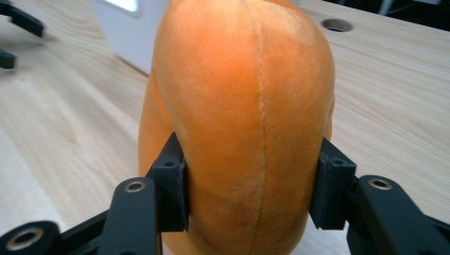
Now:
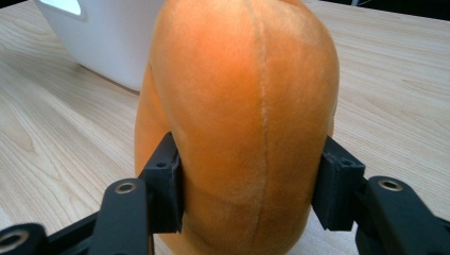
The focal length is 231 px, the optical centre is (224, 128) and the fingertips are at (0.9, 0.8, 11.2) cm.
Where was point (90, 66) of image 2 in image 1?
[130, 60]
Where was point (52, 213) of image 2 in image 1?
[94, 206]
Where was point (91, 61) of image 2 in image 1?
[132, 55]
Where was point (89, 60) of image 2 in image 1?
[130, 54]
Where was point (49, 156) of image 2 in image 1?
[89, 149]
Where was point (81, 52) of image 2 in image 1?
[123, 46]
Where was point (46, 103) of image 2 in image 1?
[85, 93]
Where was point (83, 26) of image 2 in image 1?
[134, 21]
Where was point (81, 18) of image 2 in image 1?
[134, 15]
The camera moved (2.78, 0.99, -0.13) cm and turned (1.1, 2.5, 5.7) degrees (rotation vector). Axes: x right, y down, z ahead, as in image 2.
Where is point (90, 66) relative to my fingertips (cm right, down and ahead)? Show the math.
Match in image 1: (130, 60)
Lens distortion: small
With the camera's turn undone = (130, 60) rotated by (-1.1, -2.5, -5.7) degrees = (112, 74)
Shift in x = 112 - 90 = 22 px
Pixels from centre = 112 - 224 = -112 px
Depth = (focal length × move right - pixels from centre × move ahead) / shift = (231 × 2.78 - (-112) × (-0.13)) / 22 = (642.18 - 14.56) / 22 = 627.62 / 22 = 28.5 cm
Right of the camera = (x - centre x) × depth / focal length = (90 - 224) × 28.5 / 231 = -16.5 cm
Down from the camera = (y - centre y) × depth / focal length = (66 - 128) × 28.5 / 231 = -7.6 cm
Offset = (right, down, depth) - fingertips = (-16.5, -7.6, 28.5) - (0.9, 0.8, 11.2) = (-17.4, -8.4, 17.3) cm
Between the fingers? no
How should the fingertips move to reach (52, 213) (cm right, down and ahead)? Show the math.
Match in image 1: (94, 206)
Lens distortion: small
With the camera's turn undone = (94, 206) rotated by (-1.1, -2.5, -5.7) degrees = (88, 227)
Shift in x = 88 - 52 = 36 px
Pixels from centre = 88 - 224 = -136 px
Depth = (focal length × move right - pixels from centre × move ahead) / shift = (231 × 2.78 - (-136) × (-0.13)) / 36 = (642.18 - 17.68) / 36 = 624.5 / 36 = 17.3 cm
Right of the camera = (x - centre x) × depth / focal length = (52 - 224) × 17.3 / 231 = -12.9 cm
Down from the camera = (y - centre y) × depth / focal length = (213 - 128) × 17.3 / 231 = 6.4 cm
Offset = (right, down, depth) - fingertips = (-12.9, 6.4, 17.3) - (0.9, 0.8, 11.2) = (-13.8, 5.6, 6.1) cm
Between the fingers? no
